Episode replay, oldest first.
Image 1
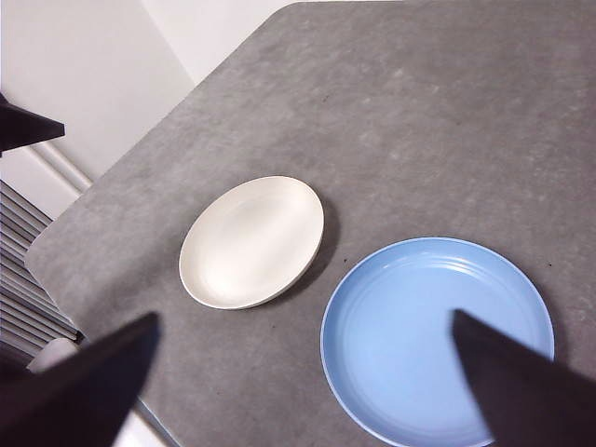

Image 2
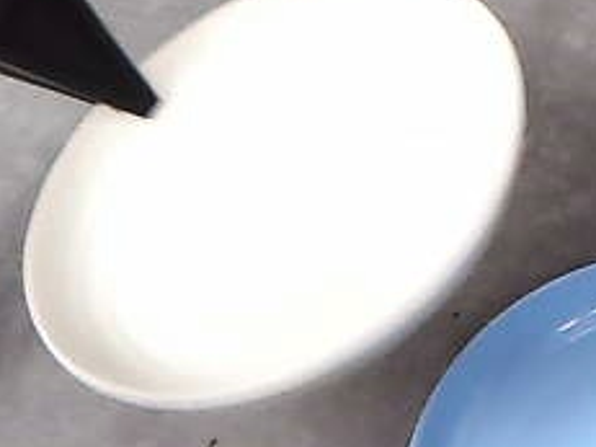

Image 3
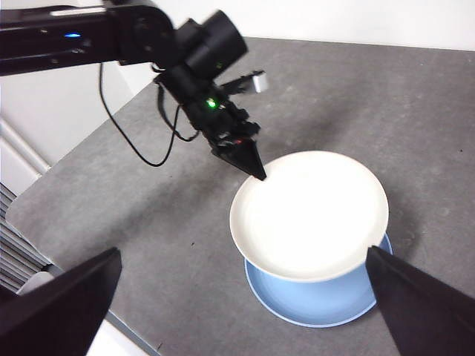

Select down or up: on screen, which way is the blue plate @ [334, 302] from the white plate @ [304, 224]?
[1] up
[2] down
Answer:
2
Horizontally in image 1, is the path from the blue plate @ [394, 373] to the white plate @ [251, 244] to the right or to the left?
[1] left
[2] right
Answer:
1
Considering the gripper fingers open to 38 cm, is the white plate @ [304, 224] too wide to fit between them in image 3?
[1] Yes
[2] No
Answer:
2
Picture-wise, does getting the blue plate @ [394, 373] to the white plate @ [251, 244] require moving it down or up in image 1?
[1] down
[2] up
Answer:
2
